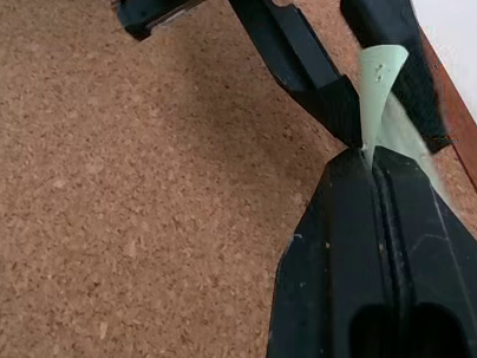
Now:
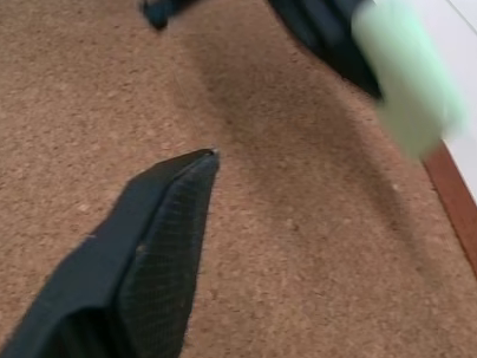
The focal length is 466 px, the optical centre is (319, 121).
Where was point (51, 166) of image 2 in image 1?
[20, 136]
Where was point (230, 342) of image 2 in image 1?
[233, 335]
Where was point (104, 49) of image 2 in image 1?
[82, 6]
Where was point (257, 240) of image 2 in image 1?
[261, 218]
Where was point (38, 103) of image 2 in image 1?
[5, 66]
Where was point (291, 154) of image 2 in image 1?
[296, 121]
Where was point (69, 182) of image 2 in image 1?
[41, 155]
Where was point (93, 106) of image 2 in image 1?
[70, 70]
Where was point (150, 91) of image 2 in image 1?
[135, 53]
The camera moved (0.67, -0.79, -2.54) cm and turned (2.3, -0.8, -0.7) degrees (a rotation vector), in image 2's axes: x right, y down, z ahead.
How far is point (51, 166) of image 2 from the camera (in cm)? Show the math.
In image 1: (20, 136)
Lens distortion: small
Corrected for the turn = (20, 136) rotated by (-2.3, 0.8, 0.7) degrees = (28, 151)
Shift in x = 28 - 51 = -23 px
Pixels from centre = 28 - 319 = -291 px
Depth = (focal length * move right - pixels from centre * move ahead) / shift = (466 * 0.67 - (-291) * (-2.54)) / (-23) = (312.22 - 739.14) / (-23) = -426.92 / (-23) = 18.6 cm
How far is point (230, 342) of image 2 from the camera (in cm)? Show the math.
In image 1: (233, 335)
Lens distortion: small
Corrected for the turn = (233, 335) rotated by (-2.3, 0.8, 0.7) degrees = (235, 356)
Shift in y = 356 - 342 = 14 px
Pixels from centre = 356 - 121 = 235 px
Depth = (focal length * move down - pixels from centre * move ahead) / shift = (466 * (-0.79) - 235 * (-2.54)) / 14 = (-368.14 - (-596.9)) / 14 = 228.76 / 14 = 16.3 cm
